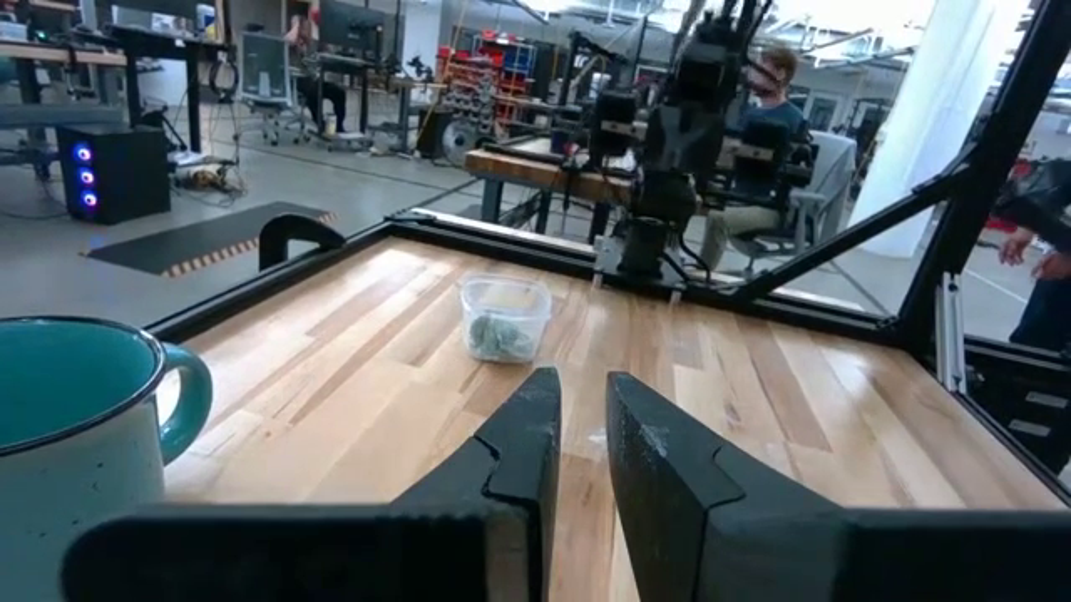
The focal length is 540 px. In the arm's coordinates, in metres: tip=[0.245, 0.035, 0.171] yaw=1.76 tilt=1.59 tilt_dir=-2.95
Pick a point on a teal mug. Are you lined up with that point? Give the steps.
Teal mug: at (87, 445)
Where the gripper would land, going straight down: below the image
Gap right in the image ≈ -0.174 m
Gap up in the image ≈ 0.083 m
Image right, in the arm's axes = (cos(yaw), sin(yaw)) = (cos(1.76), sin(1.76)) = (-0.188, 0.982)
Image up, in the arm's axes = (-sin(yaw), cos(yaw)) = (-0.982, -0.188)
Move = gap right * image right + gap up * image up = -0.174 * (-0.188, 0.982) + 0.083 * (-0.982, -0.188) = (-0.049, -0.186) m
New position = tip + move = (0.245, 0.035) + (-0.049, -0.186) = (0.196, -0.151) m
Length of the move = sqrt((-0.049)^2 + (-0.186)^2) = 0.192 m
Lined up (within 0.02 m)? 0.192 >= 0.02, so no
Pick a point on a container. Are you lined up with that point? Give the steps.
Container: at (496, 326)
Where the gripper would land, going straight down: below the image
Gap right in the image ≈ -0.030 m
Gap up in the image ≈ 0.359 m
Image right, in the arm's axes = (cos(yaw), sin(yaw)) = (cos(1.76), sin(1.76)) = (-0.188, 0.982)
Image up, in the arm's axes = (-sin(yaw), cos(yaw)) = (-0.982, -0.188)
Move = gap right * image right + gap up * image up = -0.030 * (-0.188, 0.982) + 0.359 * (-0.982, -0.188) = (-0.347, -0.097) m
New position = tip + move = (0.245, 0.035) + (-0.347, -0.097) = (-0.102, -0.062) m
Length of the move = sqrt((-0.347)^2 + (-0.097)^2) = 0.360 m
Lined up (within 0.02 m)? 0.360 >= 0.02, so no
